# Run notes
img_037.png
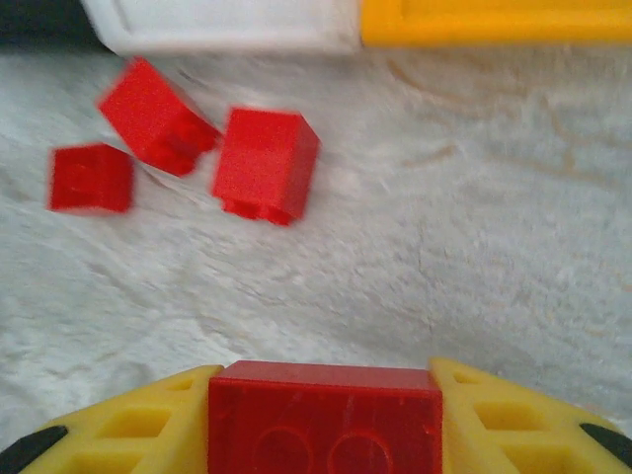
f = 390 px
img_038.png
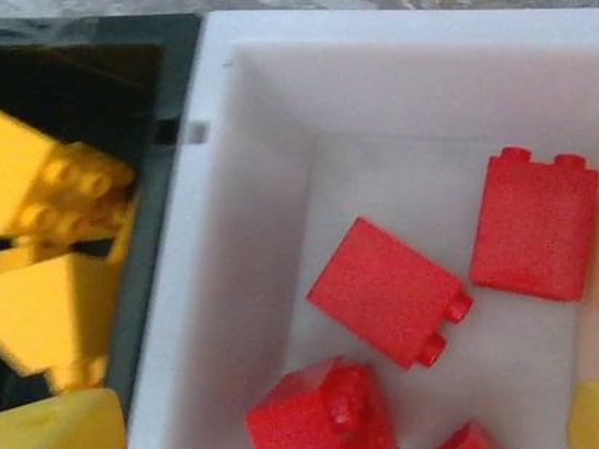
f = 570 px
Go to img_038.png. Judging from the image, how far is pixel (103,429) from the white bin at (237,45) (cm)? 10.0
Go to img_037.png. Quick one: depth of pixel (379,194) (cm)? 16.9
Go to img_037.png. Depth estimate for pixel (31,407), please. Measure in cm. 20.4
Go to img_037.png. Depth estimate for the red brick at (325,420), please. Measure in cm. 7.3
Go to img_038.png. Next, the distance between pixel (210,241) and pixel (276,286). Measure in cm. 5.1
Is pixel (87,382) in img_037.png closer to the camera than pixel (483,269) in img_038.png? No.
